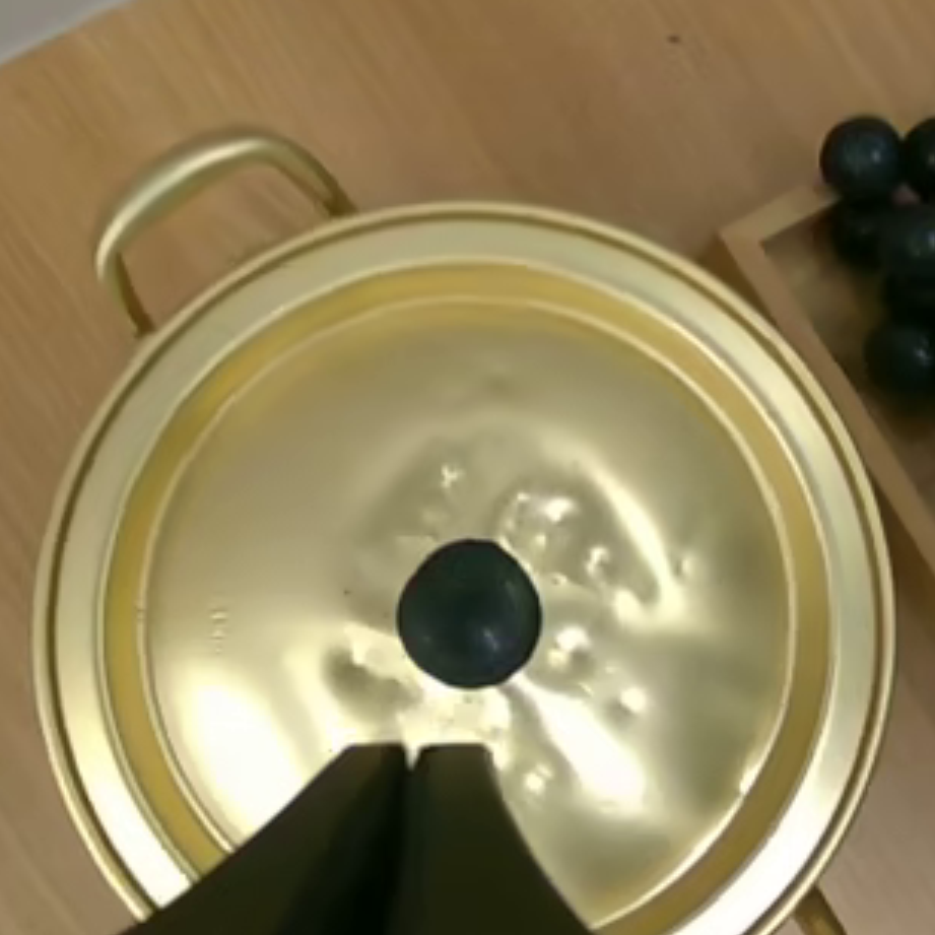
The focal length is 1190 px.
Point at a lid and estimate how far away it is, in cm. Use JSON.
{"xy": [315, 513], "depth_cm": 23.8}
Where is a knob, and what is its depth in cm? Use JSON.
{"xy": [464, 610], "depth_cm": 21.0}
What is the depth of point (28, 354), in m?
0.31
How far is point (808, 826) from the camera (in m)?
0.23
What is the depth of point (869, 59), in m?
0.34
